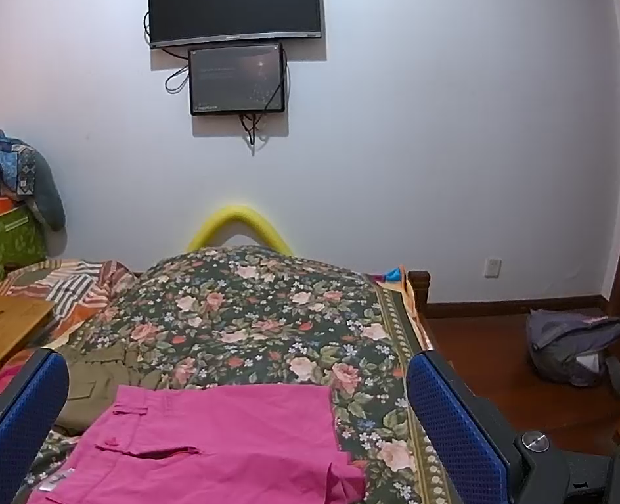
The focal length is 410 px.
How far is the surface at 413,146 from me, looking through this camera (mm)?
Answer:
roughly 1704 millimetres
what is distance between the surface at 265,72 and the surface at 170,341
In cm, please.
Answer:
roughly 118.4 centimetres
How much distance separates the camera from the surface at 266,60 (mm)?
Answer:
roughly 1500 millimetres
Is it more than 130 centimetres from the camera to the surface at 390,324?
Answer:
no
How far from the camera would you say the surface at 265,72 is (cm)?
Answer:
roughly 151.6 centimetres
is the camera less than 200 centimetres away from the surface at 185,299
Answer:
yes
